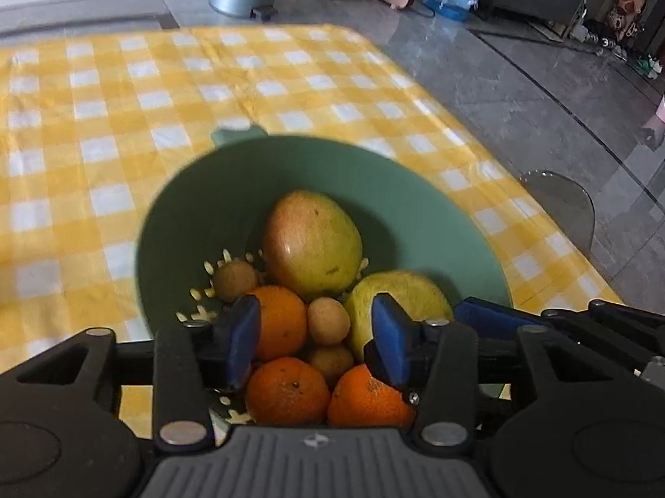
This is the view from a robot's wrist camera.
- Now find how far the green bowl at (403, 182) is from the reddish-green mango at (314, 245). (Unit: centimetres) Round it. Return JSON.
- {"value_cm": 8}
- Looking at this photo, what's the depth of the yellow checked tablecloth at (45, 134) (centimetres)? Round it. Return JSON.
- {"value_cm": 32}
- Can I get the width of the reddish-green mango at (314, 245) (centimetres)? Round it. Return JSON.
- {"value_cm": 6}
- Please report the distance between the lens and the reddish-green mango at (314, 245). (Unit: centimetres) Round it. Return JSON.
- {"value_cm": 25}
